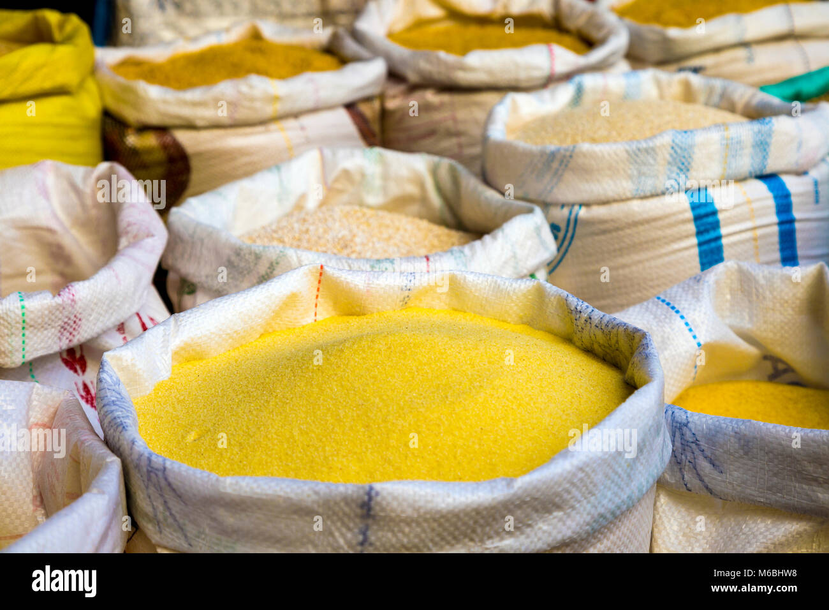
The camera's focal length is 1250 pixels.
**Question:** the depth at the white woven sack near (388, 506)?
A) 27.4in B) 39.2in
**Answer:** B

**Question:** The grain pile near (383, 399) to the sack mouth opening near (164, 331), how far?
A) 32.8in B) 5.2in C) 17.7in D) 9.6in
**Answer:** D

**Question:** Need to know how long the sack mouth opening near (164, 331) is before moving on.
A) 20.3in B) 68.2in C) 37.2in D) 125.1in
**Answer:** A

